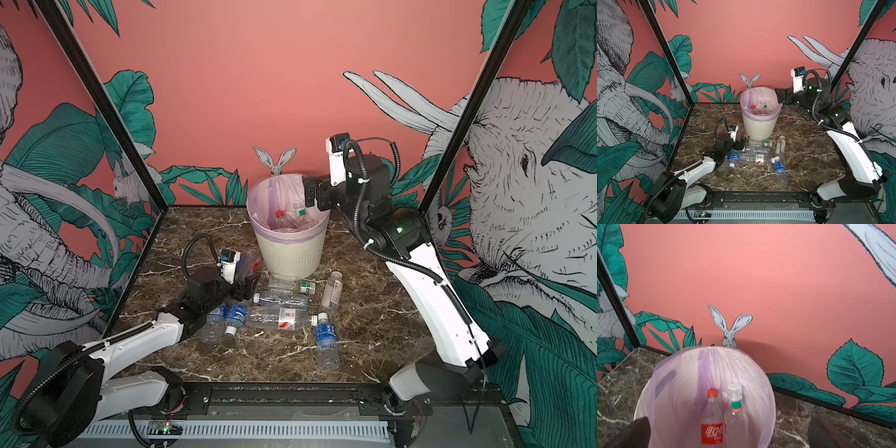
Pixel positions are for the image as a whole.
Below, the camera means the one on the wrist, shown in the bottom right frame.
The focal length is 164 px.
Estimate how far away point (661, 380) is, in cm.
36.7
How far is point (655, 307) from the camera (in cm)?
69.9
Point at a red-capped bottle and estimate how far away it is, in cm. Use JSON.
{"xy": [712, 426], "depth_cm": 43.3}
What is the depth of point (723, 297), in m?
0.549
